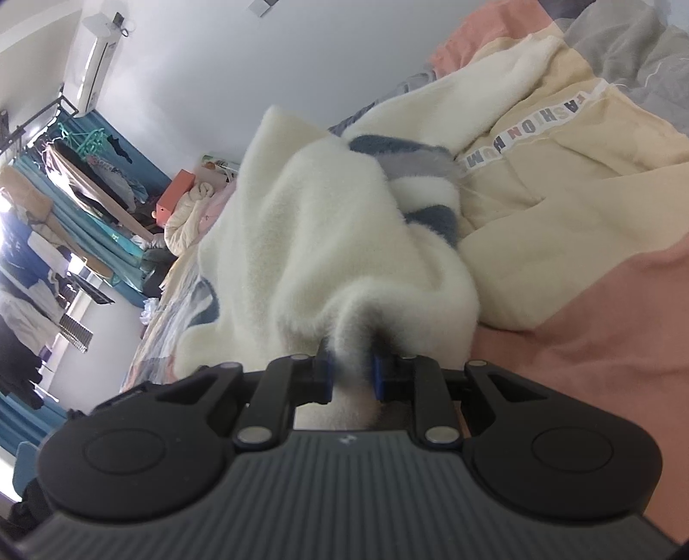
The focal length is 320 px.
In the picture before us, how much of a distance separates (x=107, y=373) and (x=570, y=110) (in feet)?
8.188

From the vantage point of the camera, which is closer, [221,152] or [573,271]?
[573,271]

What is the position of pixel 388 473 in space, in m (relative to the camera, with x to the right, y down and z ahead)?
(0.007, 0.036, 0.046)

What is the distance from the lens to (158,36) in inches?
47.63

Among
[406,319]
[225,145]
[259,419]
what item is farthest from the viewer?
[225,145]

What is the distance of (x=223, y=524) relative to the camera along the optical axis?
0.033 metres

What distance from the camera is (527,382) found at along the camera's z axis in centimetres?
7.4

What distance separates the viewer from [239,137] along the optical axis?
170.7 cm

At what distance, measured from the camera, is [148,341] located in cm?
76.7

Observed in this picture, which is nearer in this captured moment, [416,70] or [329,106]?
[416,70]

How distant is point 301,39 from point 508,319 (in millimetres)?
1579

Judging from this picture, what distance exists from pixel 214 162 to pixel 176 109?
0.440 metres

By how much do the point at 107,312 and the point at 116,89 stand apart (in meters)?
1.548

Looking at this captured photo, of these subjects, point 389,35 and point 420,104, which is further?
point 389,35

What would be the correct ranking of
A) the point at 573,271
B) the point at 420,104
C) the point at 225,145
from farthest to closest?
the point at 225,145, the point at 420,104, the point at 573,271

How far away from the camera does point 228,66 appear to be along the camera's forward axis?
1.366 metres

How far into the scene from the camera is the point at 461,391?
0.084 metres

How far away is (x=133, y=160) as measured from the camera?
63.68 inches

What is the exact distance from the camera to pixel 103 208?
1.352 m

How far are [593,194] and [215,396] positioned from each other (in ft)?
0.669

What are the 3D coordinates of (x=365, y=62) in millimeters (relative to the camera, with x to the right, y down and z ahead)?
(74, -959, 1290)

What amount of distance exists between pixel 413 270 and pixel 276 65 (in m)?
1.634

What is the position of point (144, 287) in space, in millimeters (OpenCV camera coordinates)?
(-1263, 133, 1679)
